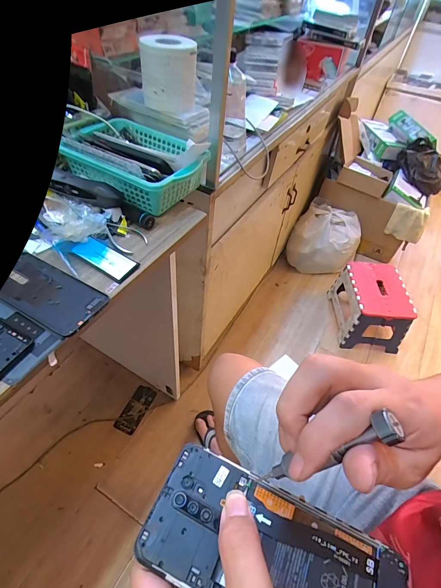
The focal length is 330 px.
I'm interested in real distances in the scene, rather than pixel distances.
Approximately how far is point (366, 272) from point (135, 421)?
3.302 feet

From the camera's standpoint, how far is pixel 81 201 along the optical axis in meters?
0.512

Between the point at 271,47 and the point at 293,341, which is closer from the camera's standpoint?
the point at 271,47

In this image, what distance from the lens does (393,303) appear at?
3.904 feet

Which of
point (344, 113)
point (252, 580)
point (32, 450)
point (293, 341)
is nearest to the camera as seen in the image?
point (252, 580)

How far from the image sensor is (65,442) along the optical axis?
3.270 ft

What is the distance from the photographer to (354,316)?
122.6 cm

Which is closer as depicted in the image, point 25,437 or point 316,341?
point 25,437

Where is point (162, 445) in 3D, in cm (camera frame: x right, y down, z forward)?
(-17.8, 46.1, 100.2)

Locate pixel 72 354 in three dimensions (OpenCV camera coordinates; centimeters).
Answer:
(-53.4, 21.7, 119.1)

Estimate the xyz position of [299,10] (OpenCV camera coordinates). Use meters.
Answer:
(0.314, -1.129, 1.309)

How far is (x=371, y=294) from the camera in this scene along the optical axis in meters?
1.221

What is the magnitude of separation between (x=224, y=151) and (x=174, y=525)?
0.693 meters

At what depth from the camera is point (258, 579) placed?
6.65 inches

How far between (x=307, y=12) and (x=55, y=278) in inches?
66.33

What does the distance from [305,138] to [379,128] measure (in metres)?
0.969

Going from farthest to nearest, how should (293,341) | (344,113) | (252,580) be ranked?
(344,113), (293,341), (252,580)

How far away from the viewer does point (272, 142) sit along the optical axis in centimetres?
83.8

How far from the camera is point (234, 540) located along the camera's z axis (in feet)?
0.595

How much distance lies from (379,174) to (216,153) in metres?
1.436

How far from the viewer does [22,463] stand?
942mm

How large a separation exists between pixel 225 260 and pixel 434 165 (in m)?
1.228
